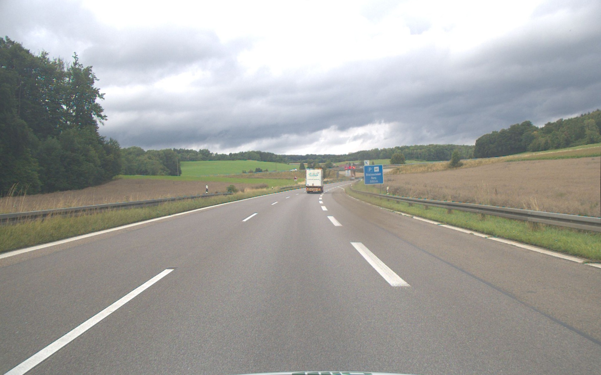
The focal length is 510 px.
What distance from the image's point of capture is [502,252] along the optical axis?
11750 millimetres

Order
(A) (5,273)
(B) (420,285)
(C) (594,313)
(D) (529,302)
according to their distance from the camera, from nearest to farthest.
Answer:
(C) (594,313), (D) (529,302), (B) (420,285), (A) (5,273)

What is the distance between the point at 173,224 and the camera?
1919 cm

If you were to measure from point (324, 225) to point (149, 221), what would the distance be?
23.6 feet

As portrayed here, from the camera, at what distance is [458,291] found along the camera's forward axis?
7.45m

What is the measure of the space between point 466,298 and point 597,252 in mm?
5200

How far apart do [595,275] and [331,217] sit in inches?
629

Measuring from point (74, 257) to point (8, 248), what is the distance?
206cm

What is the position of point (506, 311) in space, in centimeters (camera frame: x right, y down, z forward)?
(250, 151, 629)

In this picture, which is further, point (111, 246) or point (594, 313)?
point (111, 246)

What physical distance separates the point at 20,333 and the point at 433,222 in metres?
17.7

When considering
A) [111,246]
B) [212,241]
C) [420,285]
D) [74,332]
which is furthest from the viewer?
[212,241]

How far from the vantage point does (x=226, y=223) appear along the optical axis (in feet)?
65.2

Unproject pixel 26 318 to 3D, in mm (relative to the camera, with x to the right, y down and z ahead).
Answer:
(-3158, 1446, 5714)

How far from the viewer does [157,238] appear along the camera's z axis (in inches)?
563

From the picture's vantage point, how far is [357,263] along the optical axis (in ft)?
32.9

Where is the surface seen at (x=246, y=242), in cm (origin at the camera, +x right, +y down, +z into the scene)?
(-158, 148, 1356)

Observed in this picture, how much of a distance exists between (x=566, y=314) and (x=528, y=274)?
2.80 m

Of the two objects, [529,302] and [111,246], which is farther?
[111,246]

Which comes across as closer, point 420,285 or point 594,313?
point 594,313

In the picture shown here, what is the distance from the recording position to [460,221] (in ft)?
62.2

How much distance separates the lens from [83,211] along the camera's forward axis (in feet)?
51.0

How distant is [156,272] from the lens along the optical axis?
8722 millimetres
